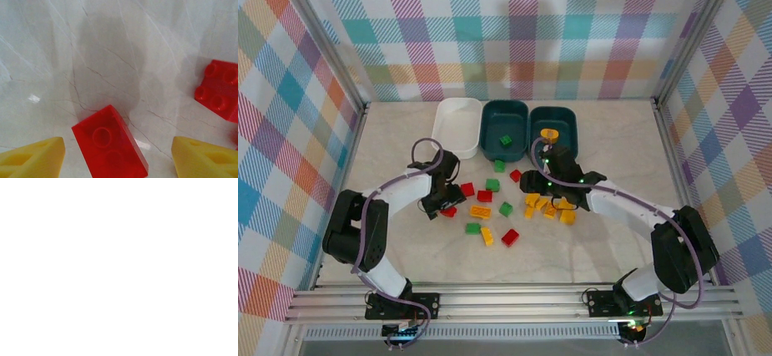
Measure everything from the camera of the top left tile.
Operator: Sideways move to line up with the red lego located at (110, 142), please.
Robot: To line the gripper up with the red lego located at (110, 142), it needs to move 0.5 cm left.
